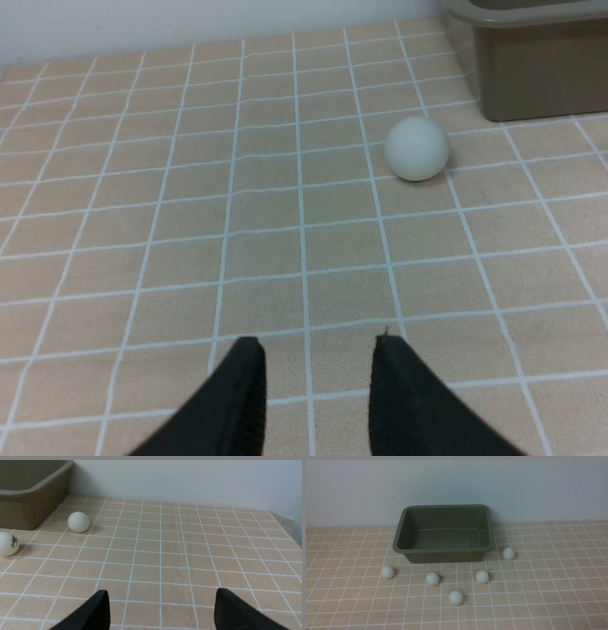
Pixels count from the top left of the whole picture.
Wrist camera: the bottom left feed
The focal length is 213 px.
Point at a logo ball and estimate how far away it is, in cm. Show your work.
Location: (8, 543)
Edge pixels: (9, 532), (9, 555)
Size in pixels = 555 - 532 = 23 px
True size ~ 3.7 cm
Distance from the camera = focal length * true size / size in pixels = 213 * 3.7 / 23 = 34.3 cm
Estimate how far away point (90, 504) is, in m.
0.53
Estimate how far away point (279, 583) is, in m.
0.36
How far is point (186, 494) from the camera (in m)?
0.56
